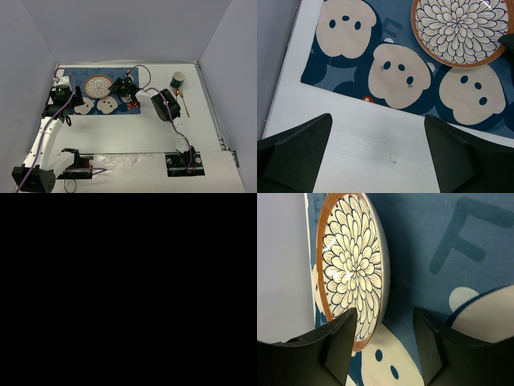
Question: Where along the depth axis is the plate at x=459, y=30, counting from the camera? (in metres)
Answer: 0.327

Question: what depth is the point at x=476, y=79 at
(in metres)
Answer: 0.329

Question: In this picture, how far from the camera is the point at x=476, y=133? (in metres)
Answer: 0.325

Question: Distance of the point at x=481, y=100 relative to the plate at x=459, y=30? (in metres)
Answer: 0.154

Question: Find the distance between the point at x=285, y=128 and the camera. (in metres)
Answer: 0.337

